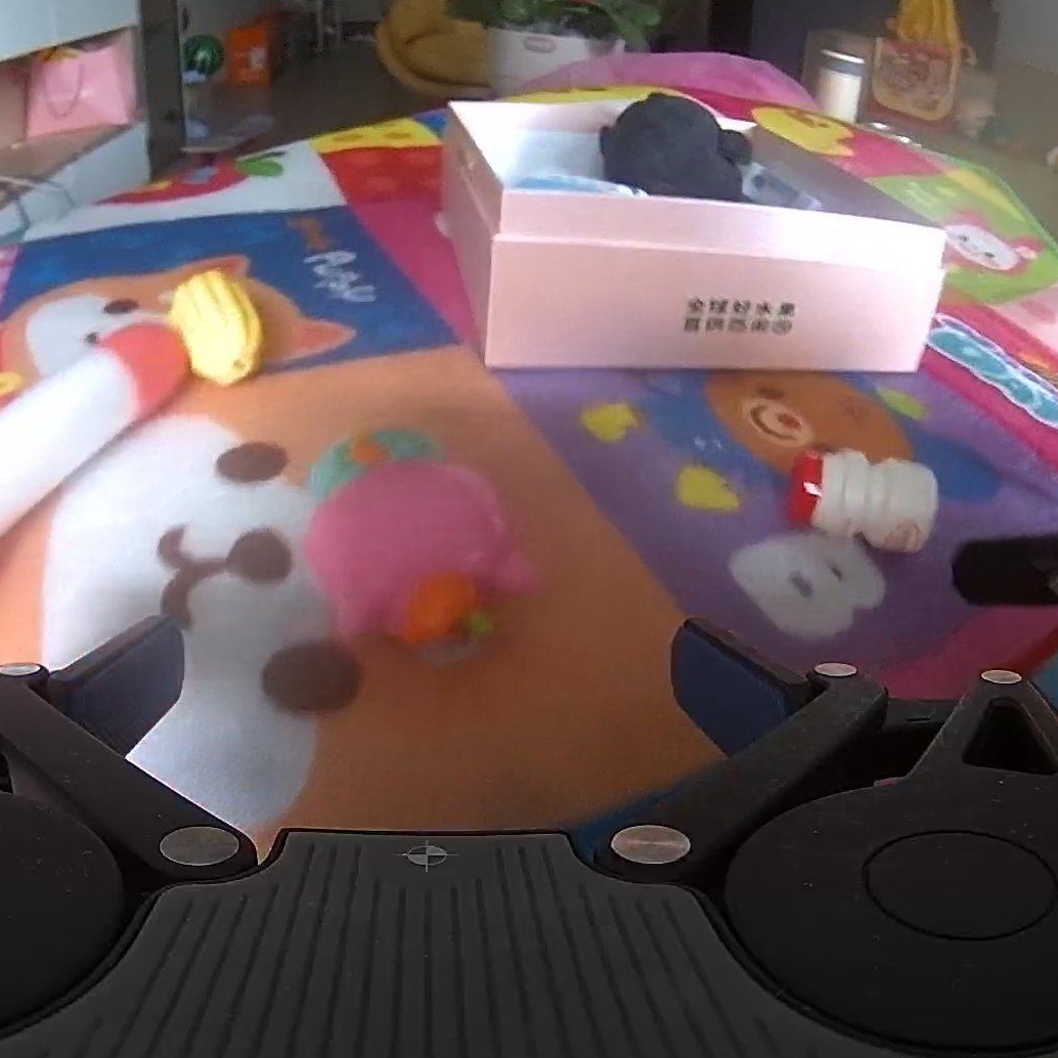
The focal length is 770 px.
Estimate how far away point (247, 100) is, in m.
3.383
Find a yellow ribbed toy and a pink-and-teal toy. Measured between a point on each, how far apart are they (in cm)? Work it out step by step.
Yellow ribbed toy: at (218, 326), depth ≈ 25.2 cm
Pink-and-teal toy: at (412, 521), depth ≈ 16.1 cm
Difference across the image ≈ 8.7 cm
Depth difference = 25.2 - 16.1 = 9.1 cm
Distance = √(difference across the image² + depth difference²) = √(8.7² + 9.1²) = 12.6 cm
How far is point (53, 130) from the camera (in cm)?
191.1
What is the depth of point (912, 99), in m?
1.611
